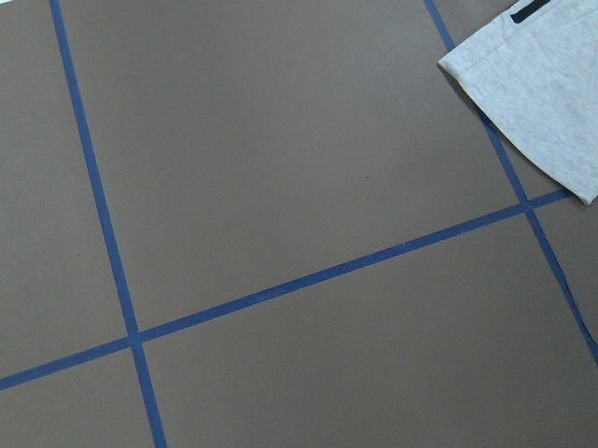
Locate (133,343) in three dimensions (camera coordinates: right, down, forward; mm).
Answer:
(-154, 108, 403)

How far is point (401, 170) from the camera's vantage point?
44.8cm

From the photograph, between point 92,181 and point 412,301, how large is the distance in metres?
0.338

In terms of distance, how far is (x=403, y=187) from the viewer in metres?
0.444

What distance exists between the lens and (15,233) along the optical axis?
422 mm

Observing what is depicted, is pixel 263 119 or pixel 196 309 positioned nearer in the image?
pixel 196 309

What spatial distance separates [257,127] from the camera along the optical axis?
454mm

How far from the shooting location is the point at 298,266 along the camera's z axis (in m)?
0.423

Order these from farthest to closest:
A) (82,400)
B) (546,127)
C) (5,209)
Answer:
(546,127) → (5,209) → (82,400)

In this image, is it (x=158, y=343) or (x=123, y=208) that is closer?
(x=158, y=343)

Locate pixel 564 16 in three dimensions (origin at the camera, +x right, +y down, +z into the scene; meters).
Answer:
(0.304, -0.242, 0.495)

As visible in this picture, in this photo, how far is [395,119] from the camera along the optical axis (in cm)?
46.1

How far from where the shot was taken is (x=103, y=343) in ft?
1.319

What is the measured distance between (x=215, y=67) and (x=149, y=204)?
0.165 m

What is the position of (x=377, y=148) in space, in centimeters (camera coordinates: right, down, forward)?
(8.1, -8.1, 45.3)

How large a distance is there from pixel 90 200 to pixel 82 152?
52 millimetres

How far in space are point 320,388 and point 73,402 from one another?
0.733 ft

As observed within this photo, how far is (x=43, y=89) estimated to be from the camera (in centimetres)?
45.7

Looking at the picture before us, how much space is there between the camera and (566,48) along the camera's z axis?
48.5cm

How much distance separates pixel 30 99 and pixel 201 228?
231mm

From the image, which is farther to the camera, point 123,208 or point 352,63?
point 352,63

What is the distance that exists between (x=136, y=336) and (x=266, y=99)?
10.66 inches

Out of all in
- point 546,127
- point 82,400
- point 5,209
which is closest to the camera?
point 82,400
